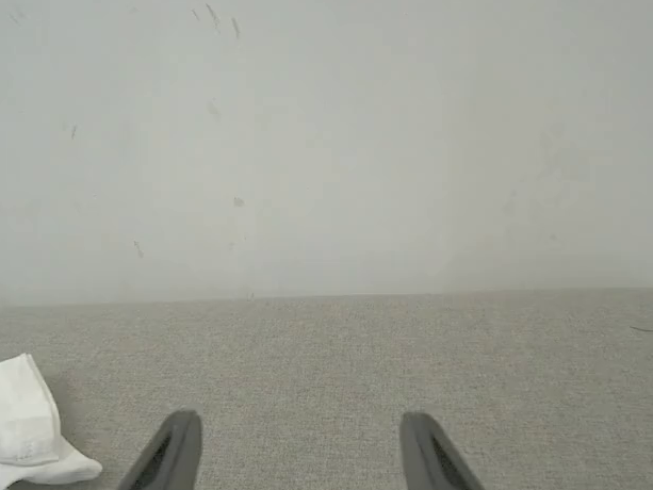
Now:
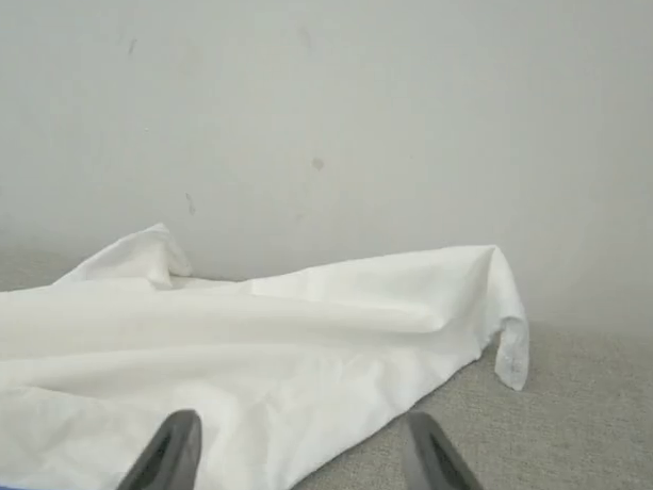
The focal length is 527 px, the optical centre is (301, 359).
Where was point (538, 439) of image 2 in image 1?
[421, 362]
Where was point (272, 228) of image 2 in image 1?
[210, 257]
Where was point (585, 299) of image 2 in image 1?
[461, 272]
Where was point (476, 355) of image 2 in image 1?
[376, 319]
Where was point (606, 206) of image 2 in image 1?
[458, 199]
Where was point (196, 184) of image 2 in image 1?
[142, 231]
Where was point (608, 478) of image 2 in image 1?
[467, 377]
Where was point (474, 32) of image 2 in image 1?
[336, 90]
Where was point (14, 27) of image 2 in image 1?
out of view
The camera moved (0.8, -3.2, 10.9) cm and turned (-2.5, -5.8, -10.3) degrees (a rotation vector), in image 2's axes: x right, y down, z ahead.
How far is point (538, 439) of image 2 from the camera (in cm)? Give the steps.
Same point in image 1: (421, 362)
Lens distortion: small
Without the rotation = (421, 362) rotated by (2.5, 5.8, 10.3) degrees = (478, 366)
Disparity in y = 366 − 439 = -73 px
Pixels from centre = 366 − 359 = 7 px
Depth = (focal length × move down − pixels from centre × move ahead) / disparity = (527 × (-3.2) − 7 × 10.9) / (-73) = (-1686.4 − 76.3) / (-73) = -1762.7 / (-73) = 24.1 cm
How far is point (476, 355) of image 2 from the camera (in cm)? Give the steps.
Same point in image 1: (376, 319)
Lens distortion: small
Without the rotation = (376, 319) rotated by (2.5, 5.8, 10.3) degrees = (440, 314)
Disparity in y = 314 − 355 = -41 px
Pixels from centre = 314 − 359 = -45 px
Depth = (focal length × move down − pixels from centre × move ahead) / disparity = (527 × (-3.2) − (-45) × 10.9) / (-41) = (-1686.4 − (-490.5)) / (-41) = -1195.9 / (-41) = 29.2 cm
